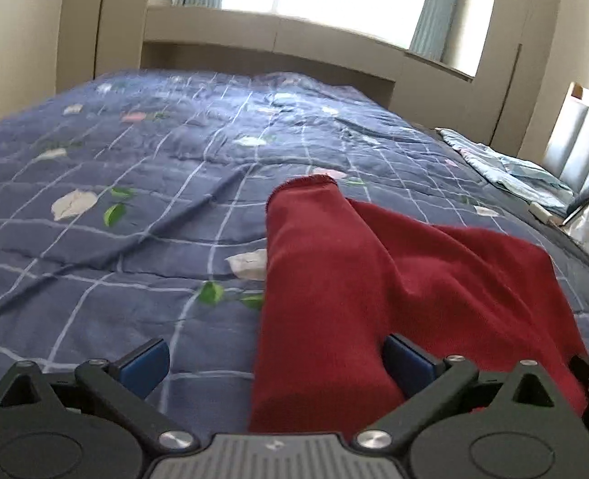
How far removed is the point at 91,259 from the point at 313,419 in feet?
0.598

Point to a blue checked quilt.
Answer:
(162, 199)

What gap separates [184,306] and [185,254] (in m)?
0.056

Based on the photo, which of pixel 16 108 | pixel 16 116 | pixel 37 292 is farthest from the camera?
pixel 16 108

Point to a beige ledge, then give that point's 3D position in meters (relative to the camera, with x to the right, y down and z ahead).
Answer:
(272, 31), at (-0.099, -1.047, 1.464)

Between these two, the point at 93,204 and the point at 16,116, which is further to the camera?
the point at 16,116

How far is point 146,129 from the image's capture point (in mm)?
455

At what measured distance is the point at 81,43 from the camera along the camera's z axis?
132.4 cm

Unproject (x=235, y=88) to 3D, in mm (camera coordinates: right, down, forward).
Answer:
(-169, -451, 920)

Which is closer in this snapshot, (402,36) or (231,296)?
(231,296)

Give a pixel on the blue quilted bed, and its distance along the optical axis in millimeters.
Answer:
(98,199), 261 millimeters

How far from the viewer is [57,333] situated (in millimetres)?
149

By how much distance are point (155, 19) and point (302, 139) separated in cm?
147.8

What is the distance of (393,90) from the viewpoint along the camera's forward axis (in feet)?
5.449

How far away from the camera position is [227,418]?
0.130m

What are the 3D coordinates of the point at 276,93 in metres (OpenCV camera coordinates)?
(-0.048, -0.425, 0.921)

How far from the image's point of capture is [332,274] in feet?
0.518

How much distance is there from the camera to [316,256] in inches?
6.58

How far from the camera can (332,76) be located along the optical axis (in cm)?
170.3

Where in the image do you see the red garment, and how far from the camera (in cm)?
(385, 282), 17.0 cm

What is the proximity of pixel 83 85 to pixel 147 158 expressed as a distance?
0.674 meters
